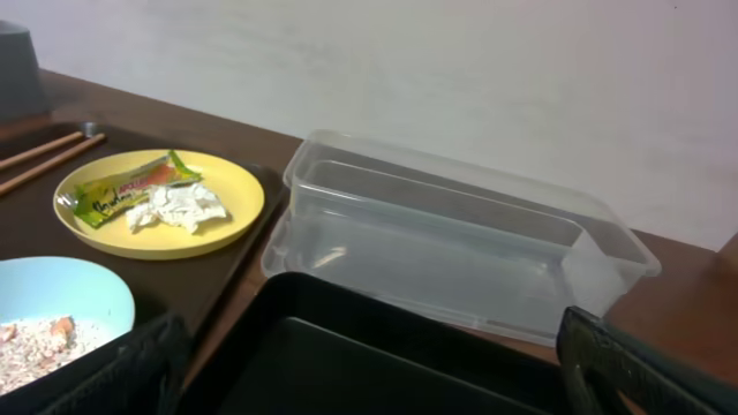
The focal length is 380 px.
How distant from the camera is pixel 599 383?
8.1cm

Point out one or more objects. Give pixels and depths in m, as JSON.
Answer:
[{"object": "plate", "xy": [242, 197], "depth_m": 0.411}]

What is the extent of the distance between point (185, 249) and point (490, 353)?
259 mm

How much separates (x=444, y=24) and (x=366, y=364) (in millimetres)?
441

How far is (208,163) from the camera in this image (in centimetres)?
44.5

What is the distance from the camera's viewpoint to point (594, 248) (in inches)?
14.34

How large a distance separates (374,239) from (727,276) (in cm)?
57.5

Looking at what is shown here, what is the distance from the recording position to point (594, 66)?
19.73 inches

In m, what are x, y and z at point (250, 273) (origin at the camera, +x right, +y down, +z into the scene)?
(-0.102, 0.060, 0.331)

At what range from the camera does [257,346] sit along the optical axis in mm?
268

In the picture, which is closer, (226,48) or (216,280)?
(216,280)

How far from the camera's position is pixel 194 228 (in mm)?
348

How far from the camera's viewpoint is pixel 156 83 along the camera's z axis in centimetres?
60.6

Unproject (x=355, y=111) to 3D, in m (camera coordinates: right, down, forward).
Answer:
(-0.015, -0.146, 0.579)

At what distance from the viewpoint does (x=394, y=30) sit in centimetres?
51.6

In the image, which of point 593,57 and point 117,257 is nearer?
point 117,257

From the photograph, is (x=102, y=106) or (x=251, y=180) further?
(x=102, y=106)

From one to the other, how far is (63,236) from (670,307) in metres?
0.639
